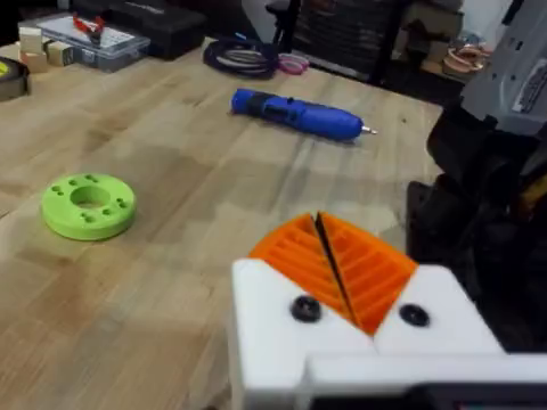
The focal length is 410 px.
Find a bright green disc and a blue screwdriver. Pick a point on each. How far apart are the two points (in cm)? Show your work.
Bright green disc: at (88, 199), depth ≈ 42.3 cm
Blue screwdriver: at (326, 121), depth ≈ 62.5 cm
Gap in the image plane ≈ 32.1 cm
Depth gap = 62.5 - 42.3 = 20.2 cm
Distance = sqrt(gap in the image plane^2 + depth gap^2) = sqrt(32.1^2 + 20.2^2) = 37.9 cm
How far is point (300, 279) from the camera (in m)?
0.127
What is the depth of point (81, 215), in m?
0.384
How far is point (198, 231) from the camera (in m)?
0.424
